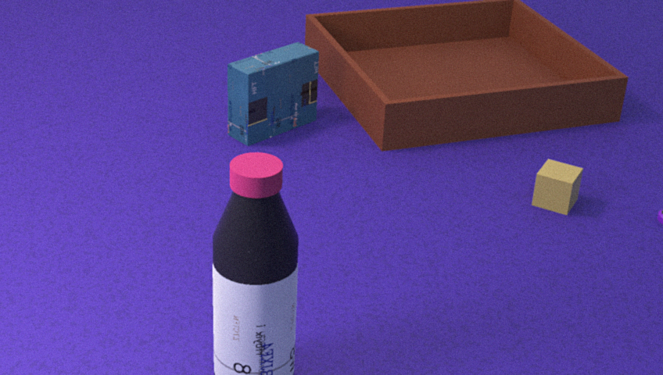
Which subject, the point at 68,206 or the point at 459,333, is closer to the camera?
the point at 459,333

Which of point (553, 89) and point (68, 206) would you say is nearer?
point (68, 206)

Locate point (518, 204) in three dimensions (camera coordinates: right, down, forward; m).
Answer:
(0.159, 0.014, 0.890)

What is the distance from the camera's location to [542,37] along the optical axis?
1.146 m

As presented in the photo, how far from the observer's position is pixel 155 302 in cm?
74.6

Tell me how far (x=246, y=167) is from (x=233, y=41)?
23.95 inches

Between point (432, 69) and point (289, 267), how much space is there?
1.830 feet

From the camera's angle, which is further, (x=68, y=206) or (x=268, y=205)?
(x=68, y=206)

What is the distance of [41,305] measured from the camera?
0.737m

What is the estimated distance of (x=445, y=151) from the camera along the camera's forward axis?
967mm

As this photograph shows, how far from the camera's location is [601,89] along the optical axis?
1.013 meters

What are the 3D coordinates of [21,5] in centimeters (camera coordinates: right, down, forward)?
(-36.9, -21.7, 124.5)

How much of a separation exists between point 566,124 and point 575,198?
5.88 inches

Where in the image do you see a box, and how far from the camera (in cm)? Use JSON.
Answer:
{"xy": [272, 93], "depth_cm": 95.3}

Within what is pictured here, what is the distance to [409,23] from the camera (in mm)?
1165

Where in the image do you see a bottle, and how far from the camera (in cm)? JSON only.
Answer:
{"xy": [255, 273], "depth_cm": 60.0}

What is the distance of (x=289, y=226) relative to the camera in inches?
23.92

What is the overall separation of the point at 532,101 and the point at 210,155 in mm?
308

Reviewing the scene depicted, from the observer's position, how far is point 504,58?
1162mm
